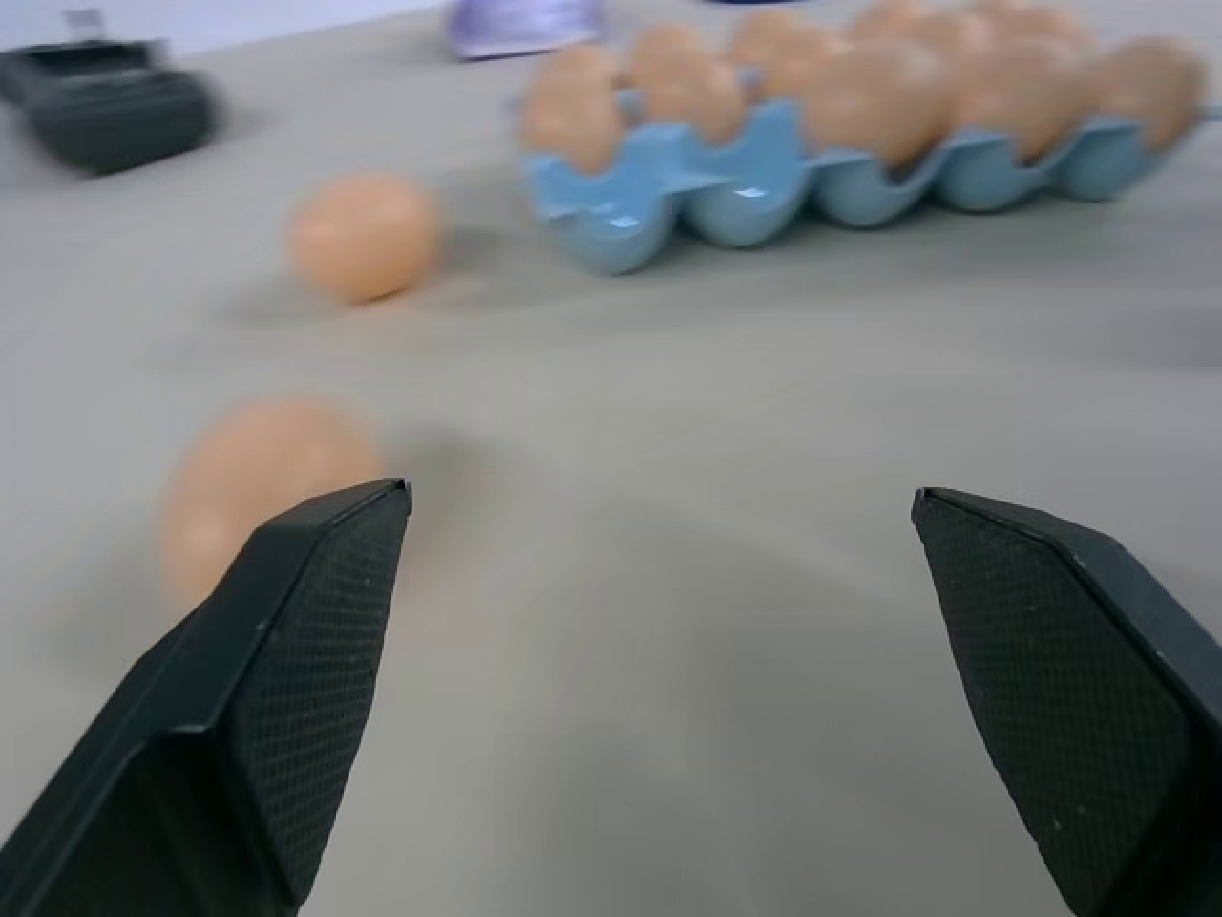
narrower than 62mm, the smooth tan egg at (1152, 81)? Write 1 for yes and 0 for no.

1

